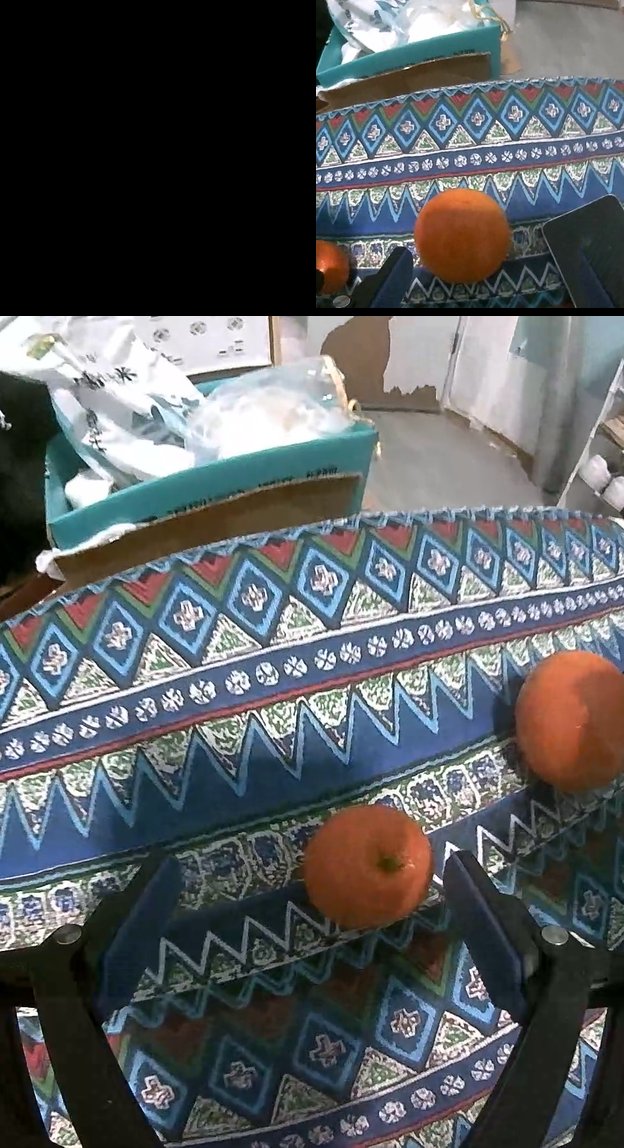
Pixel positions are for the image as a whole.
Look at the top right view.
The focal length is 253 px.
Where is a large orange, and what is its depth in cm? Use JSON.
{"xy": [462, 236], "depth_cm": 15.2}
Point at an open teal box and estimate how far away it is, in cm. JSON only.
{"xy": [406, 53], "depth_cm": 36.9}
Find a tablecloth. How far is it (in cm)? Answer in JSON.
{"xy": [464, 151], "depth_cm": 23.3}
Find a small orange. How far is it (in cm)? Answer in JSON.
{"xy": [324, 266], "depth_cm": 15.3}
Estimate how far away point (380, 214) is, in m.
0.213
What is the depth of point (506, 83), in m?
0.253
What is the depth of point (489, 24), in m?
0.370
